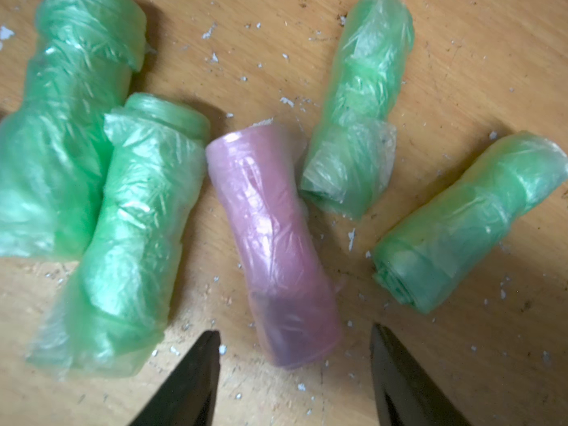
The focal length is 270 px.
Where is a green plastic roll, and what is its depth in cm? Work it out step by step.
Location: (428, 253)
Opposite edges: (390, 291), (547, 139)
Size in the image = sqrt((547 - 390)^2 + (291 - 139)^2) = 219 px
Physical size: about 11.3 cm
Depth = focal length * physical size / size in the image = 270 * 11.3 / 219 = 13.9 cm
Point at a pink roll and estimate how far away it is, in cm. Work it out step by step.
Location: (293, 306)
Opposite edges: (240, 257), (310, 236)
Size in the image = sqrt((310 - 240)^2 + (257 - 236)^2) = 73 px
Physical size: about 3.3 cm
Depth = focal length * physical size / size in the image = 270 * 3.3 / 73 = 12.2 cm
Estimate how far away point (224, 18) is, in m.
0.158
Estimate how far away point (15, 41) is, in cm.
14.0
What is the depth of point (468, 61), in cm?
18.1
